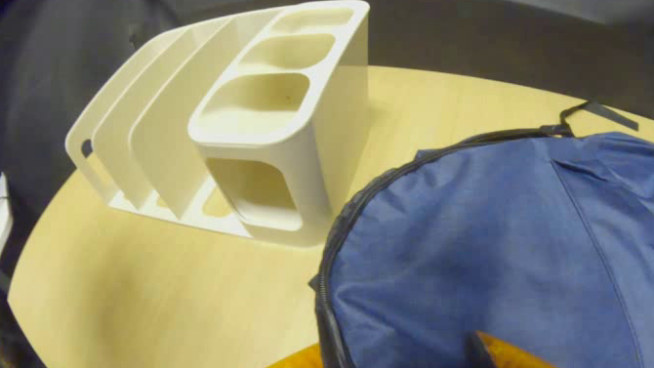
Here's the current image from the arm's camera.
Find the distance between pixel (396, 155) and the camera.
roughly 41.7 cm
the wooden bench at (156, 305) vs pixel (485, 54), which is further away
pixel (485, 54)
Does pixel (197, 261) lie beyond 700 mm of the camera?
nope
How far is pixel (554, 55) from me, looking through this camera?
roughly 44.1 cm
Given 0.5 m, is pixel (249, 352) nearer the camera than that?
yep
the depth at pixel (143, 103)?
roughly 41.9 cm
